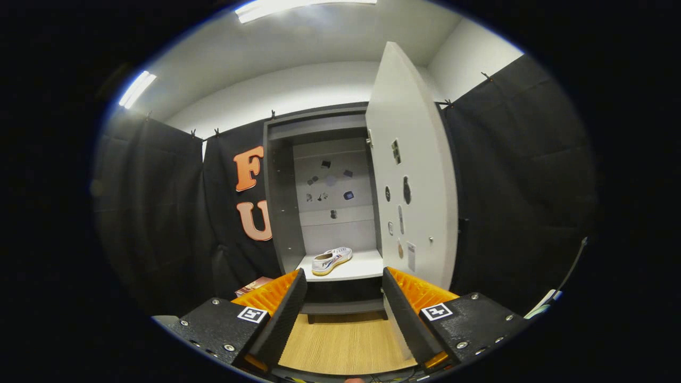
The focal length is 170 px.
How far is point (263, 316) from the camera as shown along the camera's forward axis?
63 mm

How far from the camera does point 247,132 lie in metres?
0.98

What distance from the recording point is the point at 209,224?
36.21 inches

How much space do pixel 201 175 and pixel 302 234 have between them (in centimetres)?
94.8

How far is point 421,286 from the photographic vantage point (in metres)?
0.10

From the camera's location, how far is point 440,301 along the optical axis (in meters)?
0.08

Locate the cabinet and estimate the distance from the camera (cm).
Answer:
(319,202), 78.9 cm

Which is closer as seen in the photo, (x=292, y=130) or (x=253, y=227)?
(x=292, y=130)

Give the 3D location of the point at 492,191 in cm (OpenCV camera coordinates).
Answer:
(82.0, -4.3, 72.0)

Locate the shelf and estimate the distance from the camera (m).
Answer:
(362, 266), 0.599 m

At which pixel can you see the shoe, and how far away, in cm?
(331,260), 58.9 cm

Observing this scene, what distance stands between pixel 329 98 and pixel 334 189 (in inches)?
34.55

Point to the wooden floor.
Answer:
[343, 340]

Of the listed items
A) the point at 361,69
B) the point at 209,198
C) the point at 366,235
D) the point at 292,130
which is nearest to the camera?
the point at 292,130

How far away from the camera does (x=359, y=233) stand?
0.79 meters

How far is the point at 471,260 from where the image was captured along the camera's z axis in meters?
0.84

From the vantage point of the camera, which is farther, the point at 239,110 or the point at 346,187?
the point at 239,110

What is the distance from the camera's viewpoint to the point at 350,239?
0.79 meters

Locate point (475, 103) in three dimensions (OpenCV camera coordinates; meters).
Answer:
(0.799, -0.671, 0.677)

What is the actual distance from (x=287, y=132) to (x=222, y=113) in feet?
4.19

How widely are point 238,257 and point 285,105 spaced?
1.32 metres
